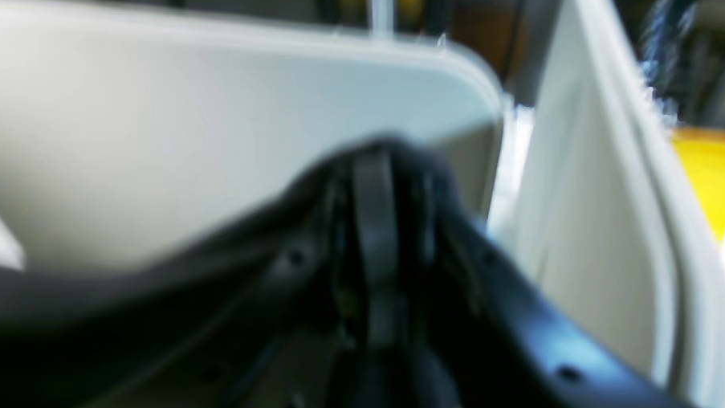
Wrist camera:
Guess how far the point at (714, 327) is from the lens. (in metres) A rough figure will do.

0.17

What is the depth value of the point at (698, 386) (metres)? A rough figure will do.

0.17

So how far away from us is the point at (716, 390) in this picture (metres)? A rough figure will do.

0.16

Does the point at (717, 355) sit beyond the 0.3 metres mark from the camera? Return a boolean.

false

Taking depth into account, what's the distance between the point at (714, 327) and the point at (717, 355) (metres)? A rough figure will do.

0.01

